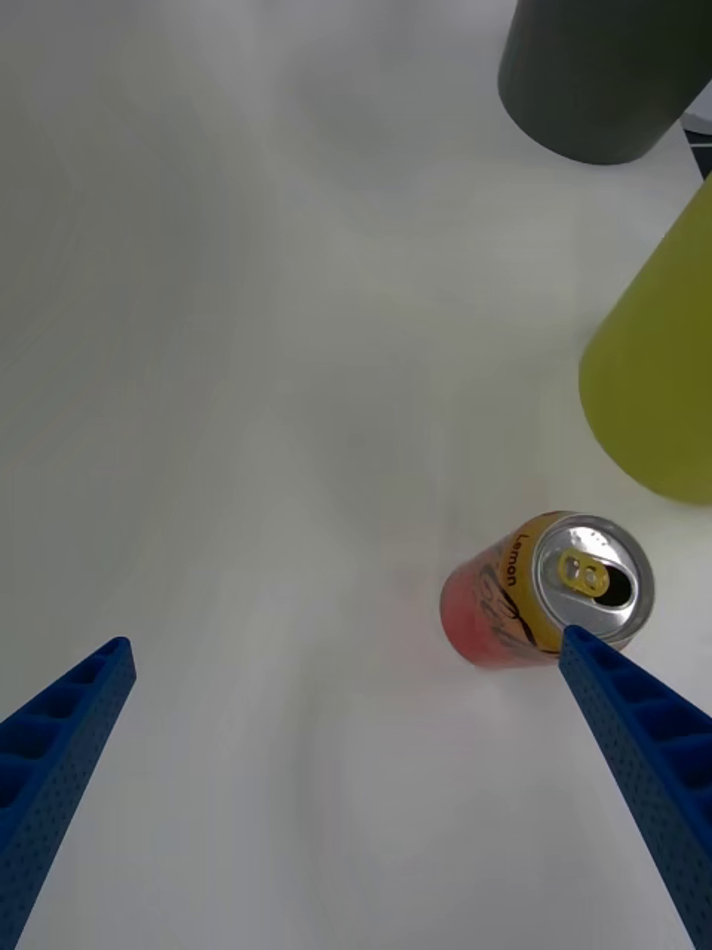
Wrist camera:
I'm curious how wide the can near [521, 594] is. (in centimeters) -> Probably around 5.9 cm.
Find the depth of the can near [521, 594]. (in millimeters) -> About 241 mm.
